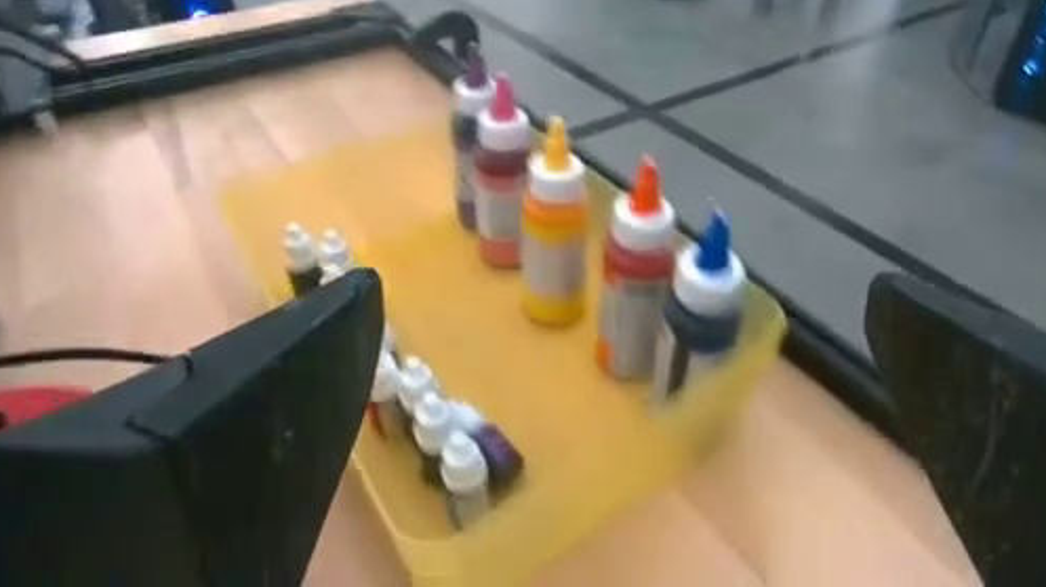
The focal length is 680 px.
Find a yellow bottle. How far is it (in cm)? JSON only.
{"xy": [556, 177], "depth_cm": 33.3}
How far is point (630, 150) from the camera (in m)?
2.174
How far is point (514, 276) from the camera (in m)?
0.420
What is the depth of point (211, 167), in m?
0.514
